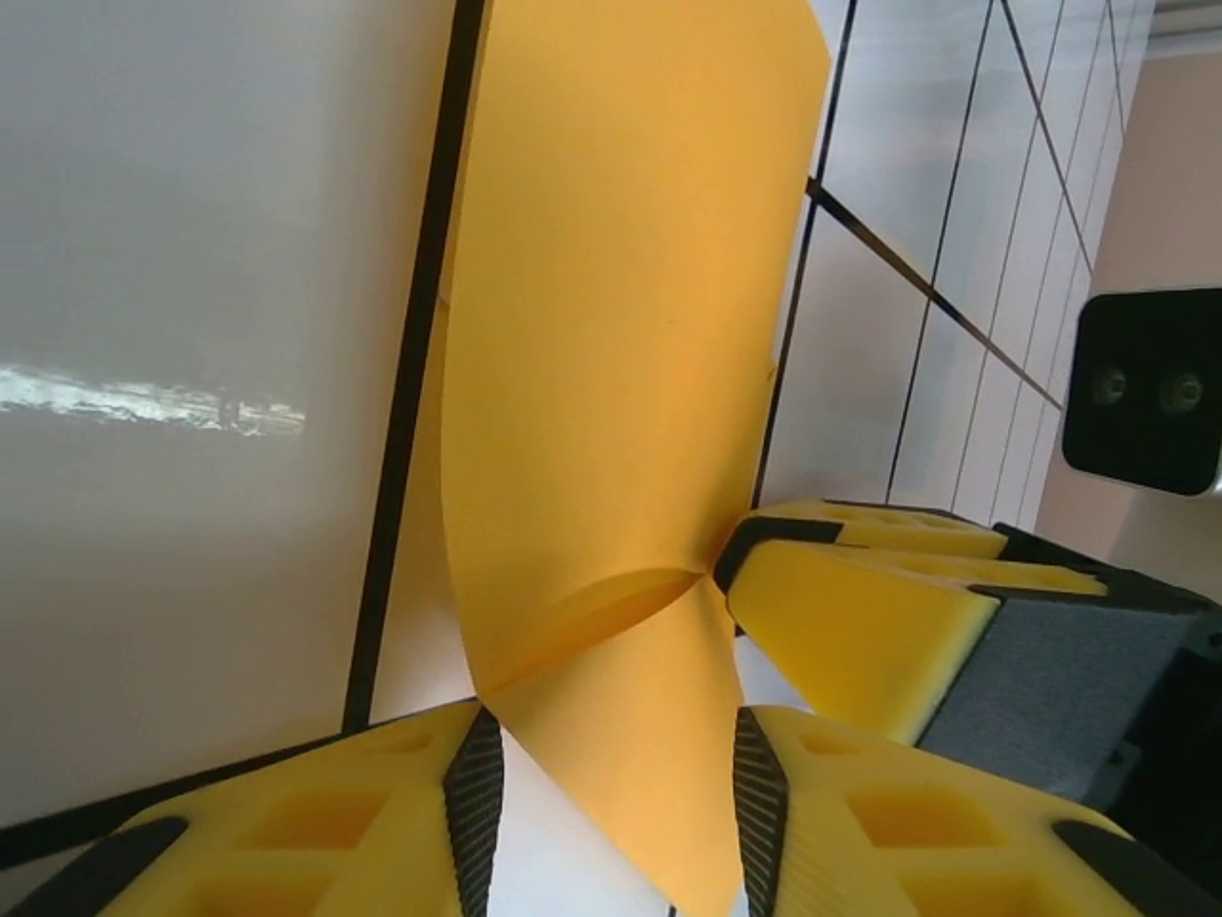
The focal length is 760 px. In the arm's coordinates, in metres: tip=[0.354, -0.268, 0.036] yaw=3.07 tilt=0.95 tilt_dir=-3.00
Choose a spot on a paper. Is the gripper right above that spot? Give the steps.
Paper: at (611, 344)
Going straight down, the gripper lands at: (500, 683)
Offset right in the picture ≈ 0.027 m
Offset up in the picture ≈ 0.045 m
Picture right, in the arm's axes = (cos(yaw), sin(yaw)) = (cos(3.07), sin(3.07)) = (-0.997, 0.072)
Picture up, in the arm's axes = (-sin(yaw), cos(yaw)) = (-0.072, -0.997)
Move = offset right × picture right + offset up × picture up = 0.027 × (-0.997, 0.072) + 0.045 × (-0.072, -0.997) = (-0.030, -0.043) m
New position = tip + move = (0.354, -0.268) + (-0.030, -0.043) = (0.324, -0.311) m
Length of the move = √((-0.030)² + (-0.043)²) = 0.052 m
Lined up (within 0.02 m)? 0.052 ≥ 0.02, so no
